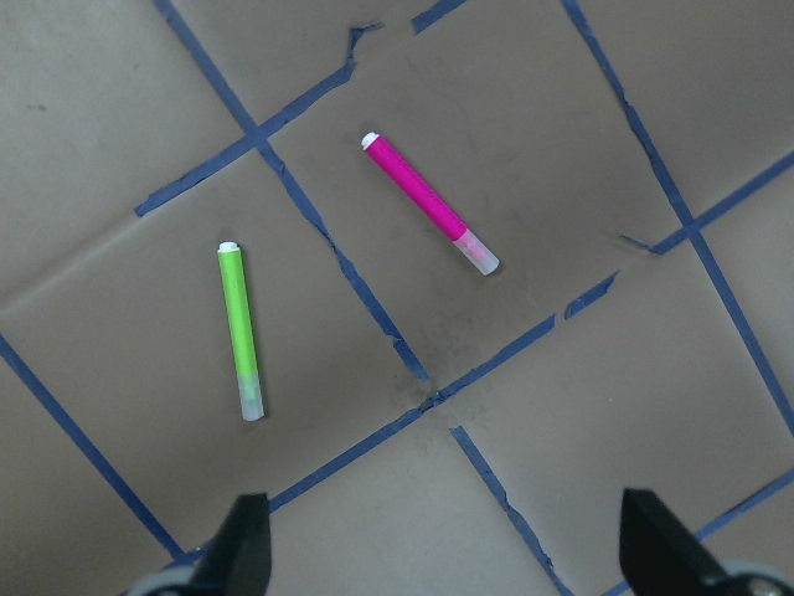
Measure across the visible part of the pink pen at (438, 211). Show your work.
Actual size ≈ 13.5 cm
Endpoints: (366, 135), (493, 270)
Size in pixels = √((493 − 366)² + (270 − 135)²) = 185 px
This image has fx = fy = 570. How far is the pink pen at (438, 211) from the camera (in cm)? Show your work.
Distance = focal length × actual size ÷ size in pixels = 570 × 13.5 ÷ 185 = 41.6 cm
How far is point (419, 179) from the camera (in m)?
0.415
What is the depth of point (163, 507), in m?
0.446
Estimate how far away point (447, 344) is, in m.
0.445
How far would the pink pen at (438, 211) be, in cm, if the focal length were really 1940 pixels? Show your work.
Distance = focal length × actual size ÷ size in pixels = 1940 × 13.5 ÷ 185 = 141.6 cm
